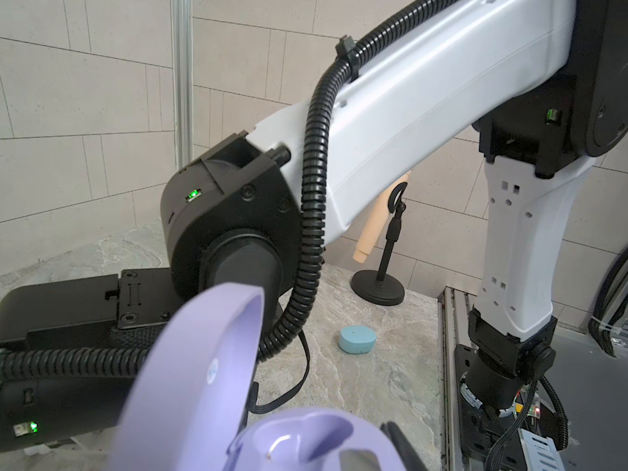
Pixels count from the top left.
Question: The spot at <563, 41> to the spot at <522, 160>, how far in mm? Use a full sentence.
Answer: The segment joining the spot at <563, 41> and the spot at <522, 160> has a length of 88 mm.

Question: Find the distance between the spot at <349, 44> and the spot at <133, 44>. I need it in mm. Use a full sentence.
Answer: The spot at <133, 44> lies at a distance from the spot at <349, 44> of about 708 mm.

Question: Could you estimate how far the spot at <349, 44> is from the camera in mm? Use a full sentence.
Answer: The camera sees the spot at <349, 44> at a depth of 162 mm.

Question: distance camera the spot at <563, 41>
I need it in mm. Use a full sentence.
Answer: The camera is separated from the spot at <563, 41> by 182 mm.

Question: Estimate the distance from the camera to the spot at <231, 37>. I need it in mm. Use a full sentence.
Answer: Relative to the camera, the spot at <231, 37> sits at a depth of 745 mm.

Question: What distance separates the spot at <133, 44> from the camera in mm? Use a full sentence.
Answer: The photo places the spot at <133, 44> at a depth of 680 mm.

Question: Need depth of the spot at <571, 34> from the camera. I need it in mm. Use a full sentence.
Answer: The photo places the spot at <571, 34> at a depth of 182 mm.

